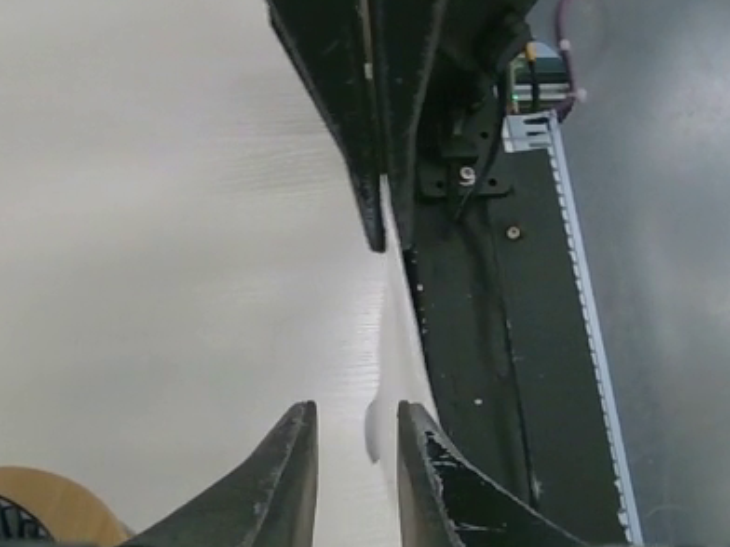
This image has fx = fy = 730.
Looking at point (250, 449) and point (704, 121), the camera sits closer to point (250, 449).
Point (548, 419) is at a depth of 49.7 cm.
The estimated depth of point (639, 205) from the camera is 56.8 cm.
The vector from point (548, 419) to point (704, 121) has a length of 29.0 cm.
